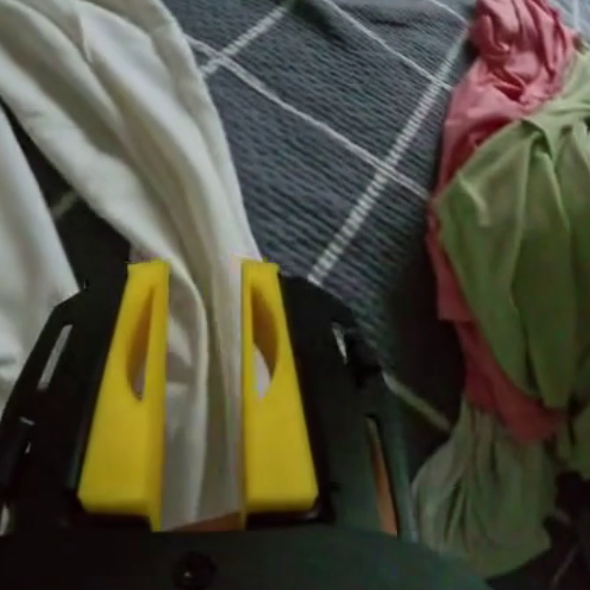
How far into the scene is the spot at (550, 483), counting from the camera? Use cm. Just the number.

26.5

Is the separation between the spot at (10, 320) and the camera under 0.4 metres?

Yes.

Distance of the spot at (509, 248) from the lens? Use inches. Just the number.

9.0

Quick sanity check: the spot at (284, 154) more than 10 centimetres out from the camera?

Yes.

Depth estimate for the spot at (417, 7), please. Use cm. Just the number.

39.6

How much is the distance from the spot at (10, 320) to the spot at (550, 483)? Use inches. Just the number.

16.3

